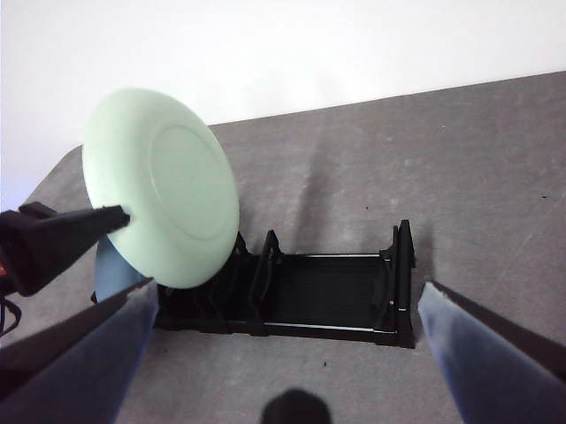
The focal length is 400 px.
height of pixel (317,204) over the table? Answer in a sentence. It's 0 cm up.
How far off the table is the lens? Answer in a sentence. The camera is at 44 cm.
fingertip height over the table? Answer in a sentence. The drop is 33 cm.
